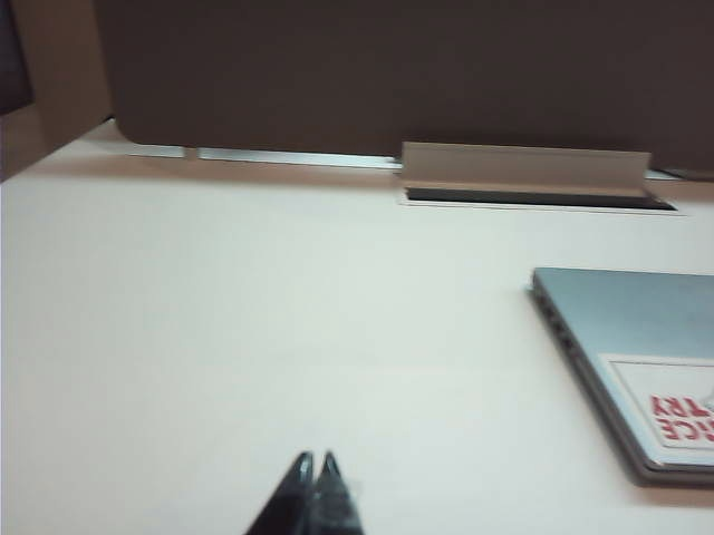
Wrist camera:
- I want to know how far pixel <508, 388> is from the camera. In m, please.
= 0.354
- Measure how far pixel <66, 409> and the laptop near <637, 356> are from each other. In m, please.
= 0.382
- Give me the range from the camera to the laptop near <637, 356>. In m, please.
= 0.362
- How far apart, point to point, are pixel <508, 388> and pixel <481, 60> in m?
= 0.510
- distance camera pixel <481, 60>
In m, please.
= 0.700
- I want to know how far pixel <445, 265> is from the camera. In m, please.
= 0.512
- What distance is pixel <66, 409> from the camera at in m?
= 0.314
- Which is more close to camera, pixel <486, 406> or pixel <653, 322>?
= pixel <486, 406>
